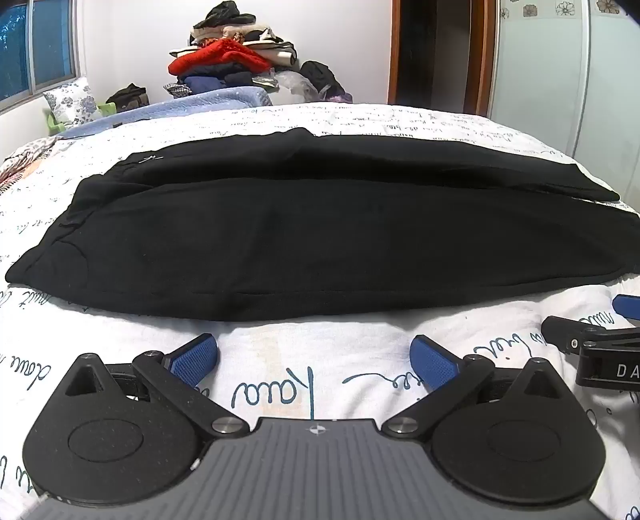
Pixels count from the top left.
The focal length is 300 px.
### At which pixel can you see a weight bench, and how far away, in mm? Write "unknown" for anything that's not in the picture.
unknown

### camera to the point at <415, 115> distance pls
585 millimeters

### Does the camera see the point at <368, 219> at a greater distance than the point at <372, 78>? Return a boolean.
false

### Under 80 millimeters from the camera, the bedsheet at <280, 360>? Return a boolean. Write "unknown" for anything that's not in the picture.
false

